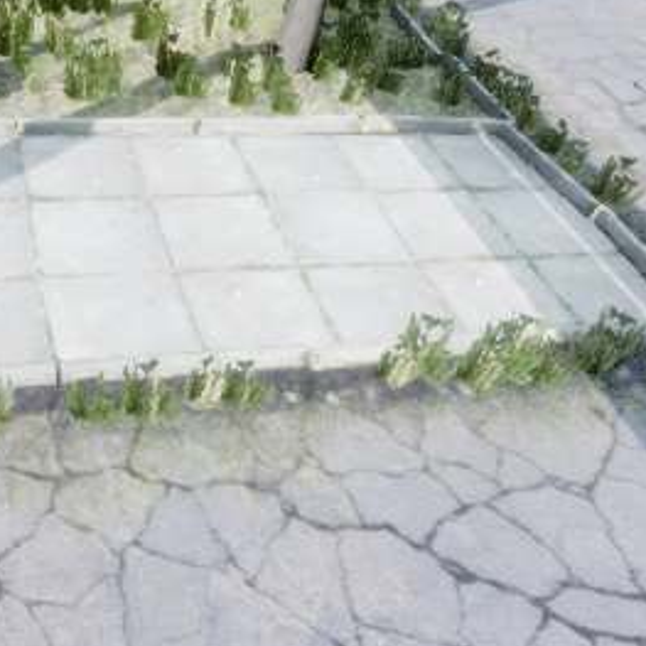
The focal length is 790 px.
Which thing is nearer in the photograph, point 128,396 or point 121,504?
point 121,504

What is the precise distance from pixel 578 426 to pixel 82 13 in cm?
694

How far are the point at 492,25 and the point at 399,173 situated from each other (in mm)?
4483

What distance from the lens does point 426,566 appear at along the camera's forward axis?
4.46m

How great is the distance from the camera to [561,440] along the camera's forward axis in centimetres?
551

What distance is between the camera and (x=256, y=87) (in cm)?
804

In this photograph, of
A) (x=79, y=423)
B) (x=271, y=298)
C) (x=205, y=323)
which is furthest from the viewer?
(x=271, y=298)

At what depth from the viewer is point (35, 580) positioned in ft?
12.1

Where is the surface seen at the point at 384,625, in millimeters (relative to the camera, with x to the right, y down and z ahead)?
(283, 1552, 4110)

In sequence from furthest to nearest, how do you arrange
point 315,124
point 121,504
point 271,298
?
point 315,124 > point 271,298 > point 121,504

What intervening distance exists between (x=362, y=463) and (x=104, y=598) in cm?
182

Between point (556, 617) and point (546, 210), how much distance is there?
14.0 ft

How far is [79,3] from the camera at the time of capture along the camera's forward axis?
8.87 m

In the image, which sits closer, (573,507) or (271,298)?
(573,507)

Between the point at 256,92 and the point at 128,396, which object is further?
the point at 256,92

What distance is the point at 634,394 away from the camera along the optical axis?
6075 millimetres

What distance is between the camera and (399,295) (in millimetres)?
6273

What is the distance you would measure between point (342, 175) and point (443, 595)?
419 centimetres

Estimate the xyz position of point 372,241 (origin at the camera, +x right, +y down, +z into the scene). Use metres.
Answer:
(0.33, -0.64, 6.70)

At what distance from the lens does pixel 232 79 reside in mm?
7817

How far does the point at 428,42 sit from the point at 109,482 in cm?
737

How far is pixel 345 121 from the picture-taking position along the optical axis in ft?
26.2

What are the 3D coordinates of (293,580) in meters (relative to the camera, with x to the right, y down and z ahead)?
(-0.18, 1.36, 4.14)
